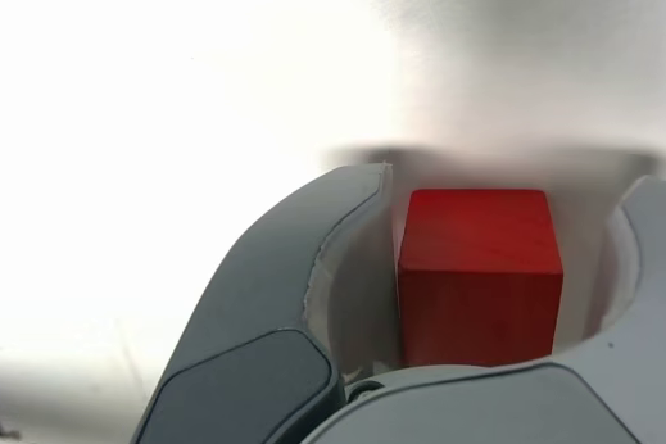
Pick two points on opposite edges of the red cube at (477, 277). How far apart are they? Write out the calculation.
Actual span ≈ 3.7 cm
Opposite edges: (398, 277), (562, 277)
Span in the image = 562 - 398 = 164 px
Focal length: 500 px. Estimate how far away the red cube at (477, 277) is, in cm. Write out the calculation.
Distance = focal length × actual span / span in the image = 500 × 3.7 / 164 = 11.3 cm
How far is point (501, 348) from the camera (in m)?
0.124
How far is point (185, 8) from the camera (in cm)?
13.4
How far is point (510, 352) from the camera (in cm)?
12.4
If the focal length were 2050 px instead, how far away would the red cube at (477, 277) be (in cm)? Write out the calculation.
Distance = focal length × actual span / span in the image = 2050 × 3.7 / 164 = 46.2 cm
